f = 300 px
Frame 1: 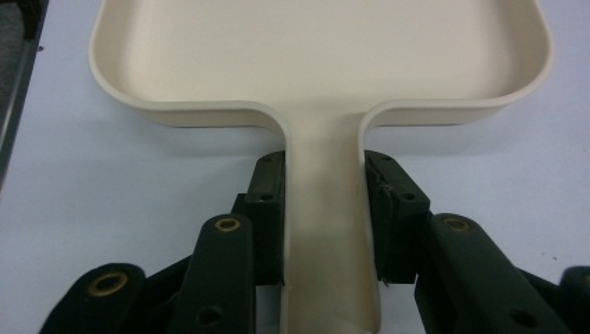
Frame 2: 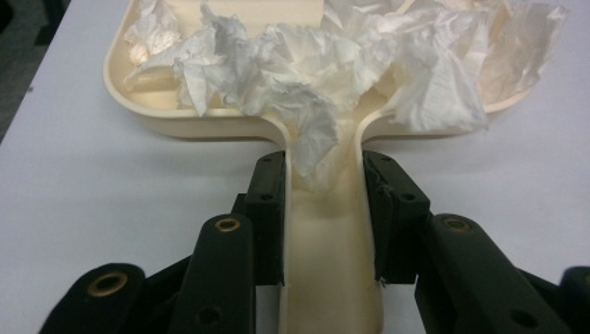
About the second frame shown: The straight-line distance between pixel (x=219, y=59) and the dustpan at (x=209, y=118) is 2.1 centimetres.
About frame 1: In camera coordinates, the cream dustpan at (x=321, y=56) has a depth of 13.0 centimetres.
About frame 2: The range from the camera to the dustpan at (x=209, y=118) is 10.0 centimetres.
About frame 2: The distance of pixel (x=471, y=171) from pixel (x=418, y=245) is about 6.8 centimetres.
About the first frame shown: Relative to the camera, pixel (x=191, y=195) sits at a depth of 9.9 centimetres.
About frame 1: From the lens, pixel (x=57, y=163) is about 10.0 centimetres away.
